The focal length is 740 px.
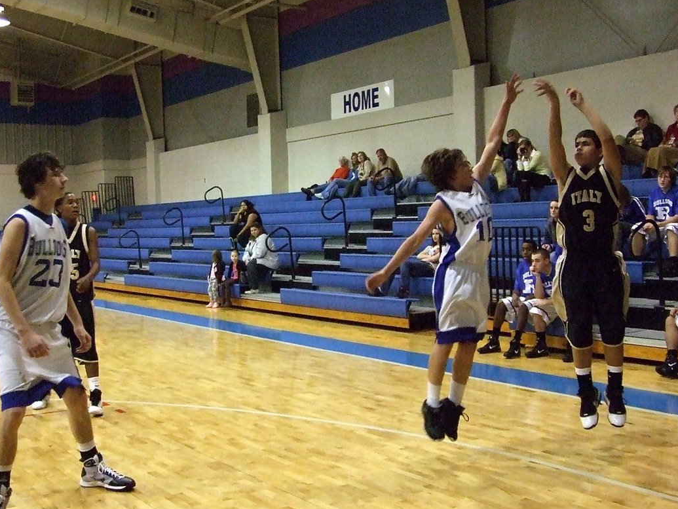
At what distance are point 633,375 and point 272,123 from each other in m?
11.5

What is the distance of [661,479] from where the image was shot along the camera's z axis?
3.73 m

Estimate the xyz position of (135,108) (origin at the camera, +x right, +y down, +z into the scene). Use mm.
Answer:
(-6268, -4494, 22678)

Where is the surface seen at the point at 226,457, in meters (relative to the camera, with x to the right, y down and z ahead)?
(-0.65, 1.18, 4.29)

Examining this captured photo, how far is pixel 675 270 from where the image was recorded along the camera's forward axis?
24.4 feet

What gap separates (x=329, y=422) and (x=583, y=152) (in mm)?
2446

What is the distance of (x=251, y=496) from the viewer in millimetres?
3642

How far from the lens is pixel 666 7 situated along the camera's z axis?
9.79 metres

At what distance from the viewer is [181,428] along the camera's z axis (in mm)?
4975

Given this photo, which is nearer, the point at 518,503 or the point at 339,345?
the point at 518,503

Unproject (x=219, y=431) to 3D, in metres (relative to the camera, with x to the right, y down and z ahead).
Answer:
(-0.79, 1.17, 4.87)

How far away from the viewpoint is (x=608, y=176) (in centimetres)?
394

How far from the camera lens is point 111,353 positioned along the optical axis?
26.6 ft

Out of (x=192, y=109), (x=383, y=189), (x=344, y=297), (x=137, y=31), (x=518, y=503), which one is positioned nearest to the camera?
(x=518, y=503)

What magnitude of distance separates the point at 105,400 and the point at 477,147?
7804mm

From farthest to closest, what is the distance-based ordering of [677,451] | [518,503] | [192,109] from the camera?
[192,109], [677,451], [518,503]

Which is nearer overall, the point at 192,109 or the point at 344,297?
the point at 344,297

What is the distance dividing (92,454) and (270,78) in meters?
13.4

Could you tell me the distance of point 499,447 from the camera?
438cm

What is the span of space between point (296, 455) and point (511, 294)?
4.53 metres

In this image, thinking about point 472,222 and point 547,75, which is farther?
point 547,75

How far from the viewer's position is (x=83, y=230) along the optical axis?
5342 millimetres

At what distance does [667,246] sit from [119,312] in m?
8.38
